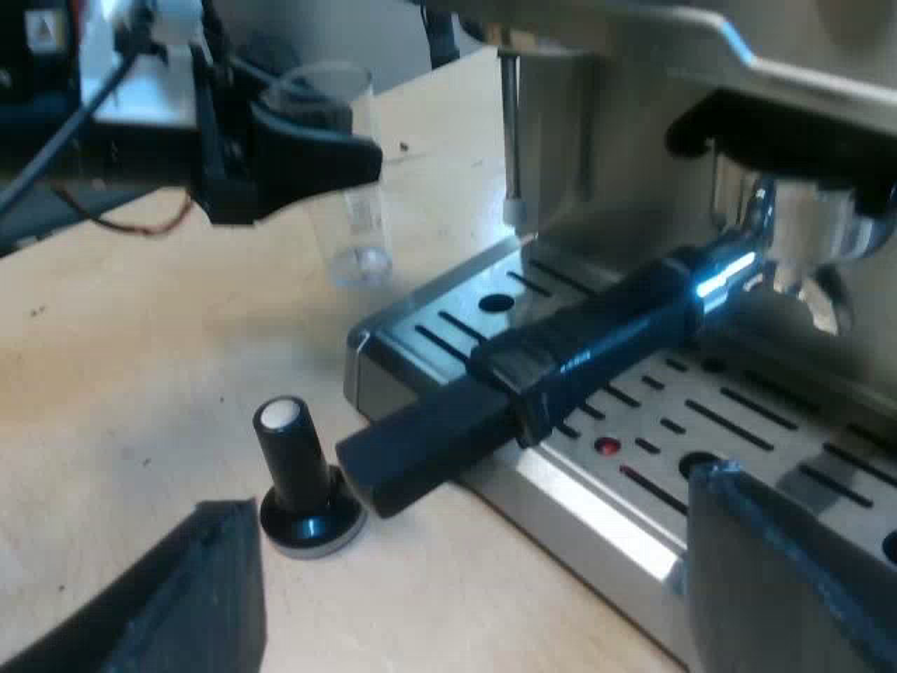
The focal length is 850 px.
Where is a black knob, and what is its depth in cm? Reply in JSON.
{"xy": [310, 515], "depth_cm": 39.9}
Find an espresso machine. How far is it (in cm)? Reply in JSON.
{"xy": [711, 139], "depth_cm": 27.5}
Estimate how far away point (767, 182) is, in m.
0.258
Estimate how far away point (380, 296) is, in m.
0.560
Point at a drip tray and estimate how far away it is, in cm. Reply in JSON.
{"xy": [599, 494], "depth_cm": 33.8}
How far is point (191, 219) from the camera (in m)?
0.675
